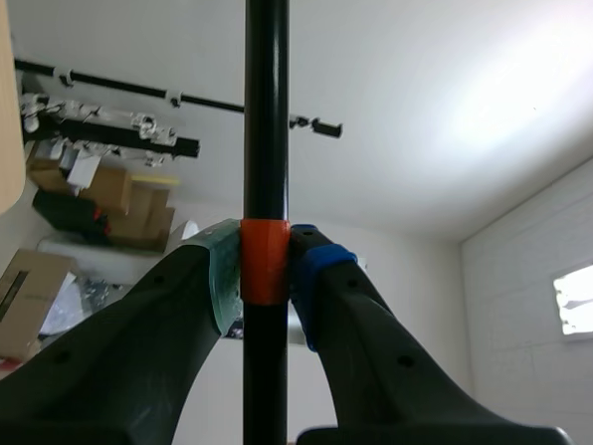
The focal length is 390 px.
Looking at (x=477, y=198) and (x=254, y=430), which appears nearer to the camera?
(x=254, y=430)

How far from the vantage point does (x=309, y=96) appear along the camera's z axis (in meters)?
1.622

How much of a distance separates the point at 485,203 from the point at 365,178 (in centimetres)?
73.4

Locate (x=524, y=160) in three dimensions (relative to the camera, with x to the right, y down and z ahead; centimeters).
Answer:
(110.9, -30.0, 185.7)

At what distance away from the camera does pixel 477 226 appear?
248.5 cm

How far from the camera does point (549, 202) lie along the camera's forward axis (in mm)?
1986

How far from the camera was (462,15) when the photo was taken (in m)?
1.245

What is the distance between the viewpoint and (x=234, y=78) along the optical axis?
5.086 ft

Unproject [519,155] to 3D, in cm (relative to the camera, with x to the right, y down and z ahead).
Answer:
(106.4, -31.8, 182.2)

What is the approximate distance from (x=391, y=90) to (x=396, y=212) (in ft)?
3.362

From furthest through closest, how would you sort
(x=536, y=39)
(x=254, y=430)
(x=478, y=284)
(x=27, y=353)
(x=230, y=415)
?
(x=478, y=284) → (x=230, y=415) → (x=27, y=353) → (x=536, y=39) → (x=254, y=430)

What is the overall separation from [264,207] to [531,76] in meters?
1.672

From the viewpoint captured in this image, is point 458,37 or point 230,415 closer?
point 458,37

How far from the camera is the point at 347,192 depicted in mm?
2275

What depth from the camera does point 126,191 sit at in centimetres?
213.2

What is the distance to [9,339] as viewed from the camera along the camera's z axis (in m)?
1.577

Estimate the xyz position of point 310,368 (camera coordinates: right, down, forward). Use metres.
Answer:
(0.087, 0.878, 2.323)

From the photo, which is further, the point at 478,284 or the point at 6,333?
the point at 478,284

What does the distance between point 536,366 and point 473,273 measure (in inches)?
29.25

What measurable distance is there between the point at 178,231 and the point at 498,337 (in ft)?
6.288

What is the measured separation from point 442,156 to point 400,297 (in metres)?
1.033

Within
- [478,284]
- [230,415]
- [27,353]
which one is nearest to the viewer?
[27,353]

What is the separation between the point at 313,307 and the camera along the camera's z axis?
9.7 cm
